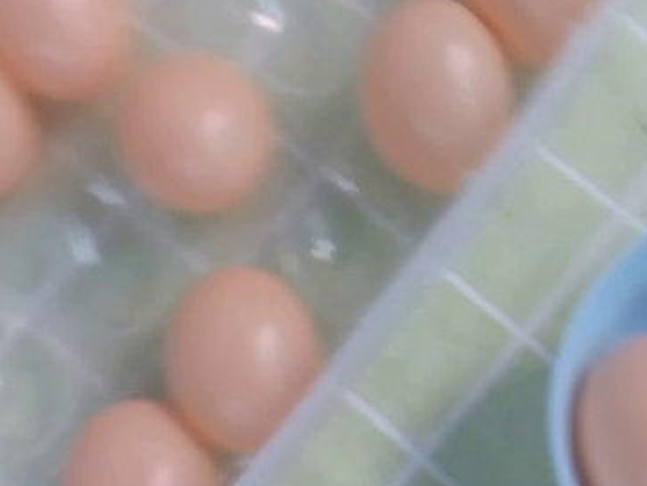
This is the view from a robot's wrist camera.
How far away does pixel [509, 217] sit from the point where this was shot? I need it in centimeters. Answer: around 33.2 cm
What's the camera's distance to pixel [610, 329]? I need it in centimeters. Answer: around 29.9 cm
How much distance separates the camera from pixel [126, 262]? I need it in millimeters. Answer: around 345 mm
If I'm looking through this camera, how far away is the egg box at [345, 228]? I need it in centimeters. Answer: around 33.7 cm
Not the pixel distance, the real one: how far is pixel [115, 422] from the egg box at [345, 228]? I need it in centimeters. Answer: around 9.1 cm
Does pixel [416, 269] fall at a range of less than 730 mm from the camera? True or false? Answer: true
